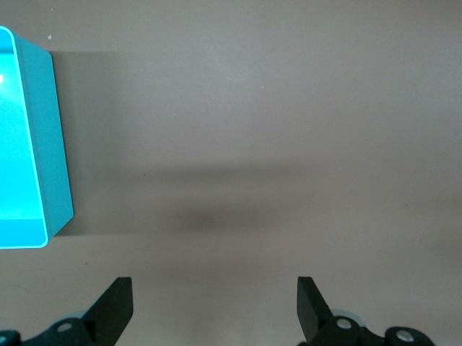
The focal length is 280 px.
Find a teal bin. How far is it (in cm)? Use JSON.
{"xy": [23, 165], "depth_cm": 51.3}
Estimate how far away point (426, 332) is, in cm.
64.4
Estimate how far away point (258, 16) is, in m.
0.47
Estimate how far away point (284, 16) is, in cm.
47.6
